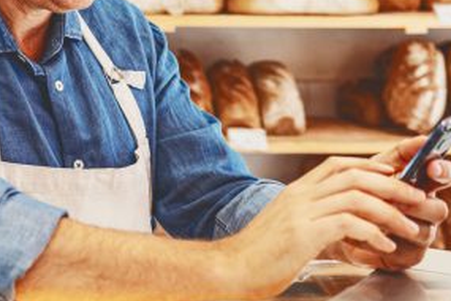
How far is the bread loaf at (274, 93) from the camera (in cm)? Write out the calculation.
Opposite edges: (269, 60), (288, 135)
True span ≈ 23.9 cm
Apparent span = sqrt((288 - 269)^2 + (135 - 60)^2) = 77 px
Focal length ≈ 1030 px
Depth = focal length * true span / apparent span = 1030 * 23.9 / 77 = 319.7 cm
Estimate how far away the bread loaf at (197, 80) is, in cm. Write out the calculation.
Opposite edges: (184, 48), (207, 112)
True span ≈ 20.6 cm
Apparent span = sqrt((207 - 184)^2 + (112 - 48)^2) = 68 px
Depth = focal length * true span / apparent span = 1030 * 20.6 / 68 = 312.0 cm
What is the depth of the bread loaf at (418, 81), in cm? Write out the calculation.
Opposite edges: (414, 39), (414, 134)
True span ≈ 29.4 cm
Apparent span = 134 - 39 = 95 px
Depth = focal length * true span / apparent span = 1030 * 29.4 / 95 = 318.8 cm
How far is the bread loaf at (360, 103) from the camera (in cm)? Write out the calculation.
Opposite edges: (336, 104), (382, 104)
True span ≈ 15.1 cm
Apparent span = 382 - 336 = 46 px
Depth = focal length * true span / apparent span = 1030 * 15.1 / 46 = 338.1 cm
